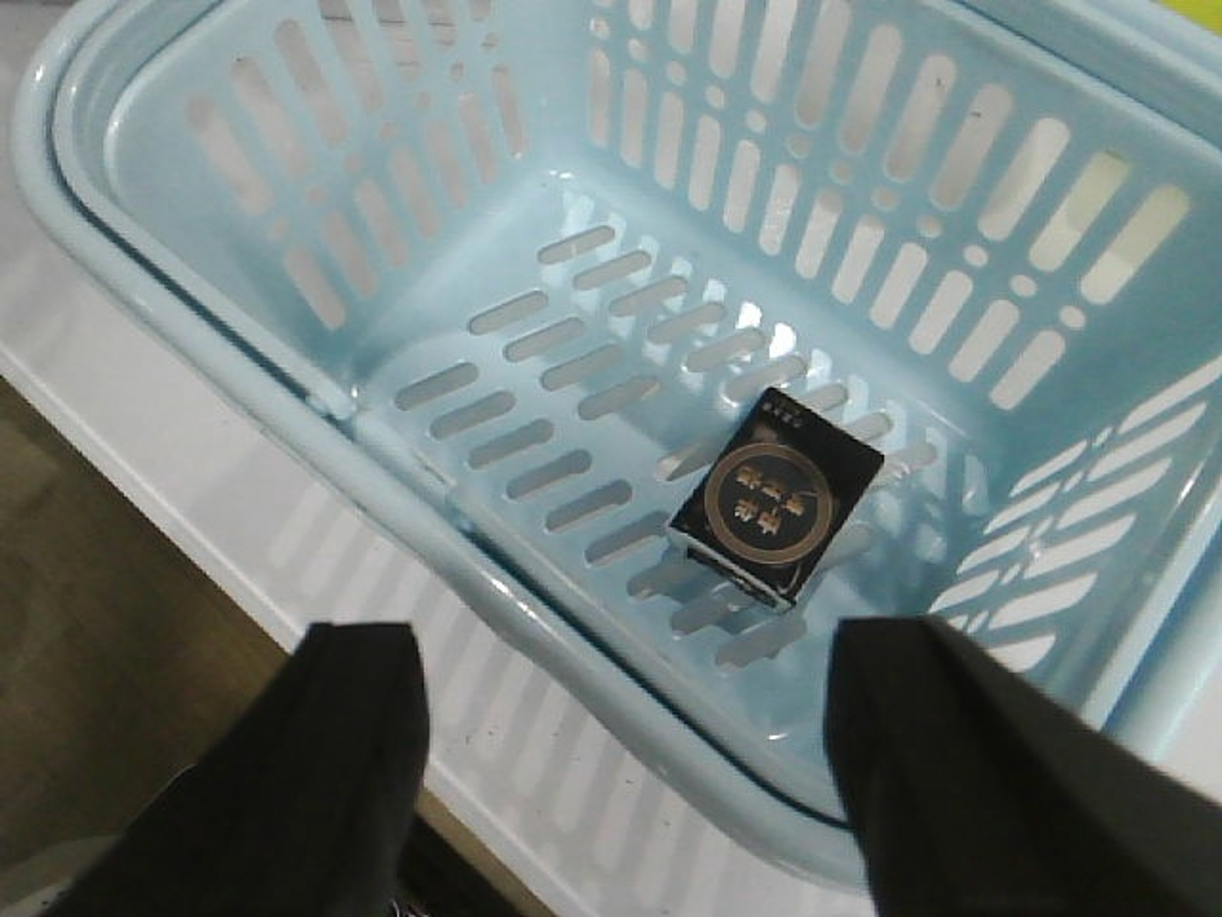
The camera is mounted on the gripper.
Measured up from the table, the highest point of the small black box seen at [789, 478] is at 3.4 cm.
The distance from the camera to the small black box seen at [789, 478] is 36.4 cm.
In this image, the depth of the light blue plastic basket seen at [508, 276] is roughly 43.3 cm.
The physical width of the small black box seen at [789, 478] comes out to 5.2 cm.
